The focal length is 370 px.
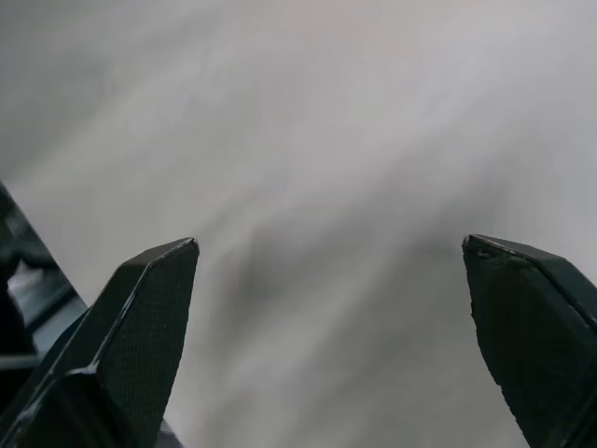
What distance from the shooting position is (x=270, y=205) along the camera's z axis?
150 mm

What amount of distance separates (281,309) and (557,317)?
83mm

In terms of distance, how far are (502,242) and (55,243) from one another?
168 millimetres

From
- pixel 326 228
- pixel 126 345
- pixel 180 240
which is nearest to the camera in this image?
pixel 126 345

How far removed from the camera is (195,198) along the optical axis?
158 millimetres

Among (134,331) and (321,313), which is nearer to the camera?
(134,331)

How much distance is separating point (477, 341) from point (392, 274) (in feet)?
0.115

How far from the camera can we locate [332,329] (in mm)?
121

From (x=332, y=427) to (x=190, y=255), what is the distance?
6.4 cm

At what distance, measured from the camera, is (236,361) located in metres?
0.119

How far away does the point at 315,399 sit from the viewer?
0.366 feet

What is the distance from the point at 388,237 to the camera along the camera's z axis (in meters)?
0.134

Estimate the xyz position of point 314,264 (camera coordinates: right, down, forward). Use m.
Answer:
(0.007, 0.015, 0.134)

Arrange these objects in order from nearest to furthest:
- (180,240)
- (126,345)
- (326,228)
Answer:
(126,345), (180,240), (326,228)

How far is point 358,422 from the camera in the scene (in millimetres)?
104

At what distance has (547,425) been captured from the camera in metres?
0.064

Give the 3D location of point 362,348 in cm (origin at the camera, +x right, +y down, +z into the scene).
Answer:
(2.1, 3.9, 11.5)

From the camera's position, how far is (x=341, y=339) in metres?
0.119

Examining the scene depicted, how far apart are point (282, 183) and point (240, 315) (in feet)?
0.189

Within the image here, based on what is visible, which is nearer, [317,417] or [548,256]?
[548,256]

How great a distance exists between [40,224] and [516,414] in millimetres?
187

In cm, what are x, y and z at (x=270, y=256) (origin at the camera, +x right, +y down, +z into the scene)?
(-0.9, 1.2, 13.8)

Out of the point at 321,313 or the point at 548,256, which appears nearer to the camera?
the point at 548,256
